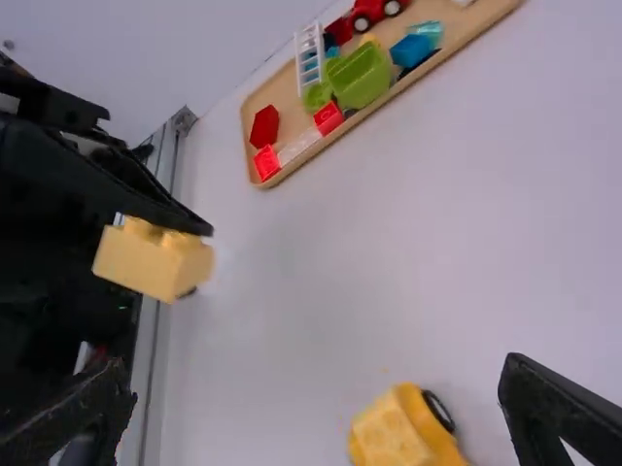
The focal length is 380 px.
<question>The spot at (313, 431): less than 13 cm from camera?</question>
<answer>no</answer>
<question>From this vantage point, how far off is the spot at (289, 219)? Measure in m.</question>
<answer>approx. 0.424 m</answer>
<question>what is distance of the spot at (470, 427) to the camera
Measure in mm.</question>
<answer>approx. 218 mm</answer>
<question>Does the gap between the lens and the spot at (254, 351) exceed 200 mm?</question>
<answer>yes</answer>
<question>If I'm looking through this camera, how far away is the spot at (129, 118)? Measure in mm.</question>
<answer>approx. 759 mm</answer>
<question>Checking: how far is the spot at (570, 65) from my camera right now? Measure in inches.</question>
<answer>approx. 12.1 in</answer>
